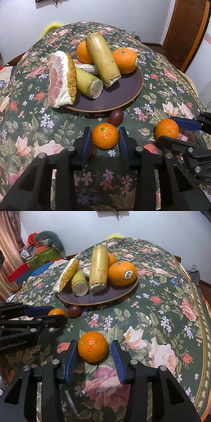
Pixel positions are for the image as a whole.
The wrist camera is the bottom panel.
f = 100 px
In camera coordinates, the round table seen at (170, 311) has a depth of 16.1 centimetres.
In camera coordinates, the point at (52, 313) has a depth of 14.9 centimetres.
In camera coordinates, the point at (96, 236) has a depth of 109.7 centimetres.
In camera coordinates, the point at (156, 299) has a depth of 17.9 centimetres.
